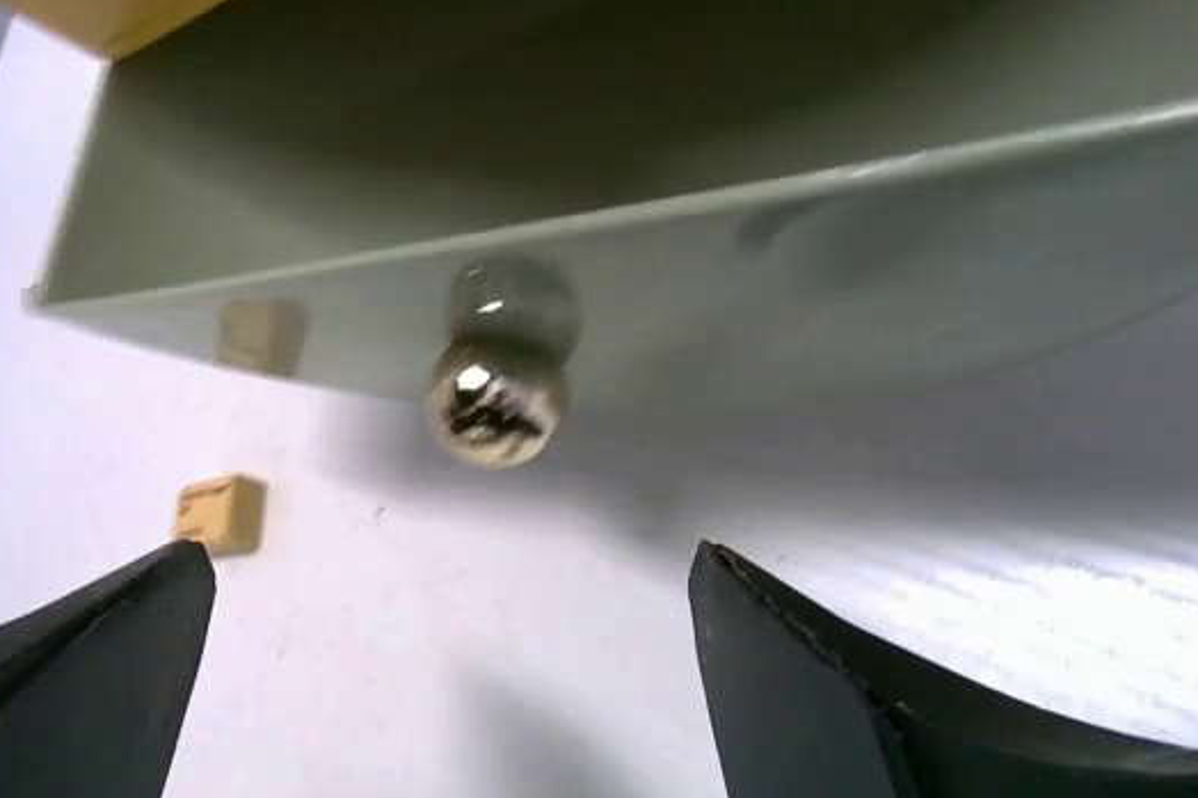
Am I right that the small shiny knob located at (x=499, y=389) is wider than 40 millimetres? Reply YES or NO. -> NO
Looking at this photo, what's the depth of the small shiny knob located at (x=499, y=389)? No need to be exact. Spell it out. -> One hundred forty-three millimetres
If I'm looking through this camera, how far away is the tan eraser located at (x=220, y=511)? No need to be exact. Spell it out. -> Two hundred eighty-four millimetres
